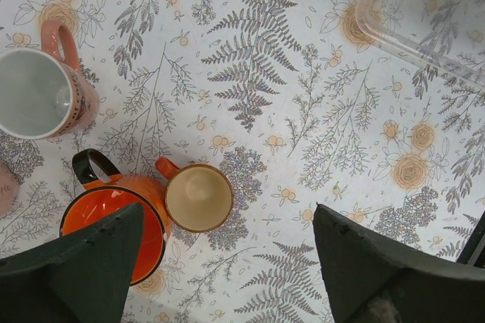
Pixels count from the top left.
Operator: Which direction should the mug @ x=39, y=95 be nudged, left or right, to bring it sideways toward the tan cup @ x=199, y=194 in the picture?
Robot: right
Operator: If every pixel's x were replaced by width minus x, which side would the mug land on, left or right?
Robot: right
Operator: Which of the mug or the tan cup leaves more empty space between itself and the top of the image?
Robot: the tan cup
